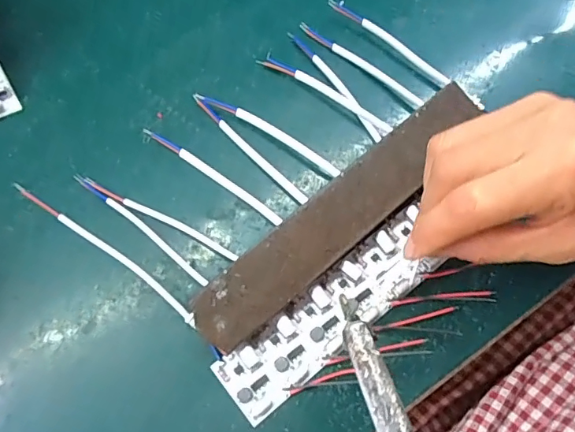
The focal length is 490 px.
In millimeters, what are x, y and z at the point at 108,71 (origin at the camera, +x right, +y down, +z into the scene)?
(-119, -96, 325)

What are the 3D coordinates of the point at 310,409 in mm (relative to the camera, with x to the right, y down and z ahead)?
(12, 100, 254)

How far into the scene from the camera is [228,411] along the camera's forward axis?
255mm

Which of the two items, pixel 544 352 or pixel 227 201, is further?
pixel 544 352

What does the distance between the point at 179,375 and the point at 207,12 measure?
239mm

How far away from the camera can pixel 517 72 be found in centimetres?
33.0

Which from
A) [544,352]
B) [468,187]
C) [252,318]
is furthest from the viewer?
[544,352]

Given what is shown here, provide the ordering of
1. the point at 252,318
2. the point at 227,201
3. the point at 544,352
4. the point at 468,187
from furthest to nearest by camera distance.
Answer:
the point at 544,352 > the point at 227,201 > the point at 252,318 > the point at 468,187

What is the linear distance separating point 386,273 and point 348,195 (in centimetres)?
4.9

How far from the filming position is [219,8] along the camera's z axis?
0.341m

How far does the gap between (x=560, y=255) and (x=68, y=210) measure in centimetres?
25.9

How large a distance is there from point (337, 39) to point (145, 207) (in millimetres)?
168

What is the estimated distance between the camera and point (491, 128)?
222 mm

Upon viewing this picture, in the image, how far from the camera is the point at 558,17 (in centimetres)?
34.0

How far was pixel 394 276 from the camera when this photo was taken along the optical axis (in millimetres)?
276

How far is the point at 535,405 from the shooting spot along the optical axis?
1.087ft

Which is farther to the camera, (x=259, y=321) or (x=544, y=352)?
(x=544, y=352)

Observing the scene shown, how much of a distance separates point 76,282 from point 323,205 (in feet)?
0.474

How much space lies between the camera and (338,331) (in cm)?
26.5

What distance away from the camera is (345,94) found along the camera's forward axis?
31.0 centimetres

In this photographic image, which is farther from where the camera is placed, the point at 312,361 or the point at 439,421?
the point at 439,421

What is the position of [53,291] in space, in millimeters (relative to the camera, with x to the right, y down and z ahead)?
(-130, 42, 273)

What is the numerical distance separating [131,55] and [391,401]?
10.63 inches
